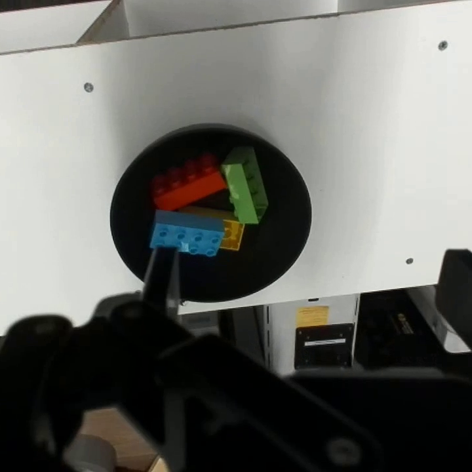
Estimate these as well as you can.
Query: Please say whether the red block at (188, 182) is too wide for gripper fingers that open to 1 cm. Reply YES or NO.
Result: YES
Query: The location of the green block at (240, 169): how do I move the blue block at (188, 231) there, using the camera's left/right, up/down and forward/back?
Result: right by 4.7 cm, then up by 5.5 cm, then back by 1.3 cm
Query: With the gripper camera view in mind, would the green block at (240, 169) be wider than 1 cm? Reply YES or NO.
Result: YES
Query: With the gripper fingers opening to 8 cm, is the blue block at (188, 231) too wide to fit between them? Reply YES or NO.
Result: NO
